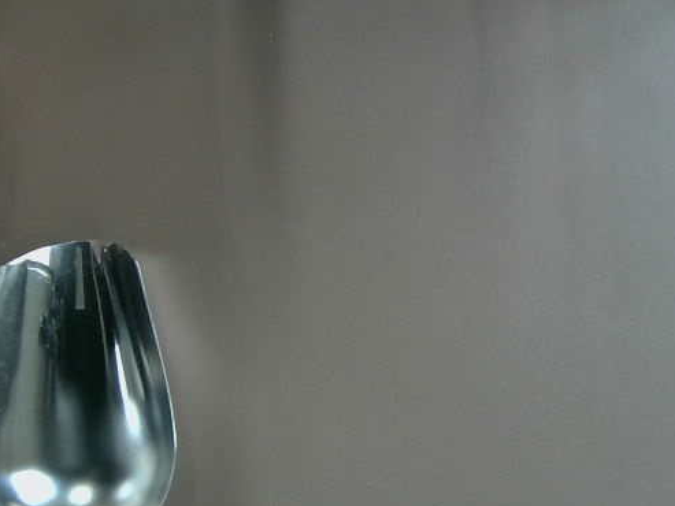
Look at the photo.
Give me the direct distance from the spot at 197,38 to the spot at 89,71. Answer in centimetres.
=> 5.7 centimeters
Is the spot at 197,38 less than 50 centimeters from the camera? (Y/N)
=> Y
How far away does the spot at 436,289 sit from the point where this was shot? Answer in centimetres.
=> 32.4 centimeters
From the camera, how far is the spot at 642,412? Answer in centimetres.
=> 32.6 centimeters
Is the spot at 30,434 more distant from the camera than 40 centimeters? (Y/N)
=> N
In three-dimensional space, how far apart are the spot at 603,322 and the spot at 30,434? Answer in centimetres.
=> 28.1 centimeters
What's the distance between the spot at 355,430 and the spot at 436,289? Answer in centimetres.
=> 8.2 centimeters
